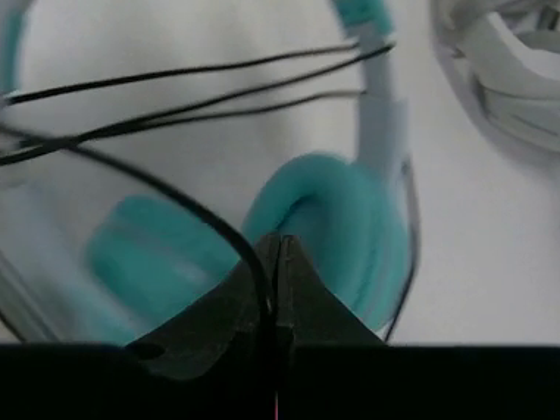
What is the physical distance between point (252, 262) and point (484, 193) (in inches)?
15.16

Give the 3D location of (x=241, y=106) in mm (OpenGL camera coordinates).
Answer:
(-25, 68, -375)

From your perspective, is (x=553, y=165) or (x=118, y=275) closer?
(x=118, y=275)

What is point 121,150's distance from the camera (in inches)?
13.48

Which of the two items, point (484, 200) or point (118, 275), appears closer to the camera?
point (118, 275)

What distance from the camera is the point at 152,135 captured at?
35.0cm

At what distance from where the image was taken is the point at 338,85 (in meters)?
0.406

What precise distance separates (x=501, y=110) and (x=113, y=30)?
0.286 meters

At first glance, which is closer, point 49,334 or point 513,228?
point 49,334

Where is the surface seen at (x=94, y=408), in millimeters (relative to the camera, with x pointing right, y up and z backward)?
(-10, -11, -33)

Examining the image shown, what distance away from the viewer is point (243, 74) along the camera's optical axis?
1.233 ft

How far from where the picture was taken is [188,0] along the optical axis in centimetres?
36.1

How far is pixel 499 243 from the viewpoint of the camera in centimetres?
46.8

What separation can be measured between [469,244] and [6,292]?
0.328 metres

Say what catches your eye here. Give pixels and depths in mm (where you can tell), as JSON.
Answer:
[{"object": "black cable", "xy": [207, 215]}, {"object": "teal ear cup", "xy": [334, 218], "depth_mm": 236}]

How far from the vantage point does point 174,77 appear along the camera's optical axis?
1.168ft

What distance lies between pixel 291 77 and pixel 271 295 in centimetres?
30.8

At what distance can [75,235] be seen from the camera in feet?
1.086
